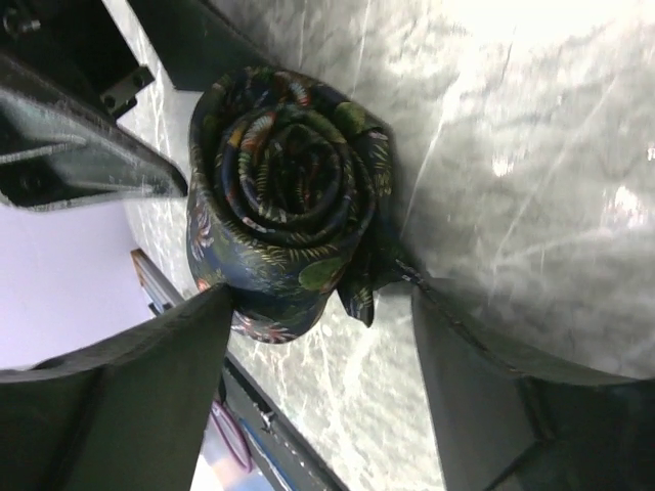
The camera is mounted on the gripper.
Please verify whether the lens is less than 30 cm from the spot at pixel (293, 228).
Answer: yep
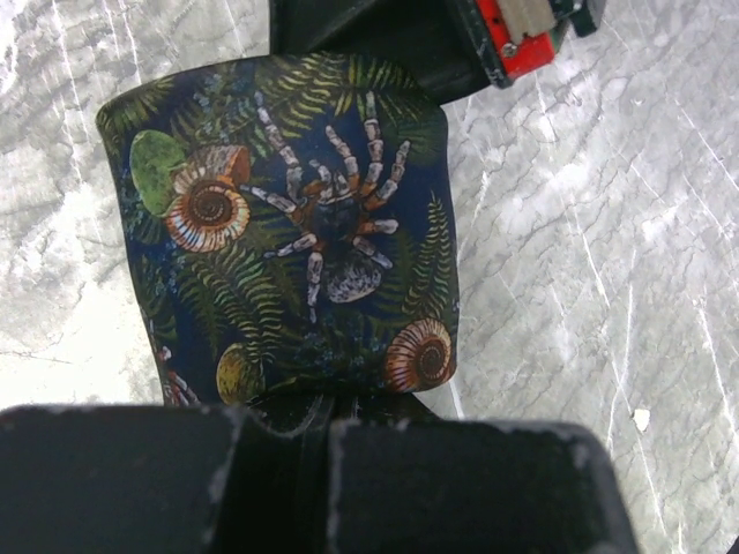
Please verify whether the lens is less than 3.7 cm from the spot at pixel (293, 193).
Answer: nope
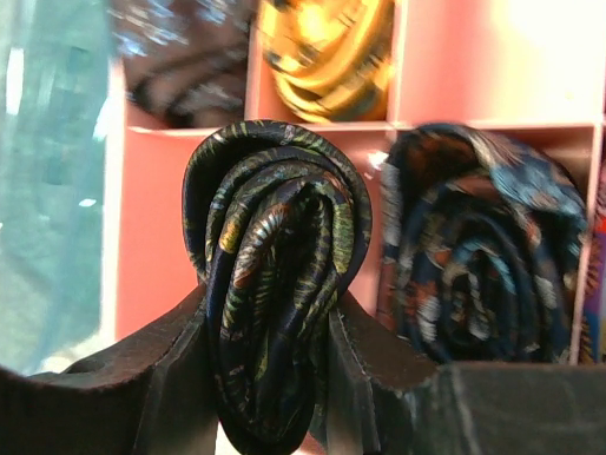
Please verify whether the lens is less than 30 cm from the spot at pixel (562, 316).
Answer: yep
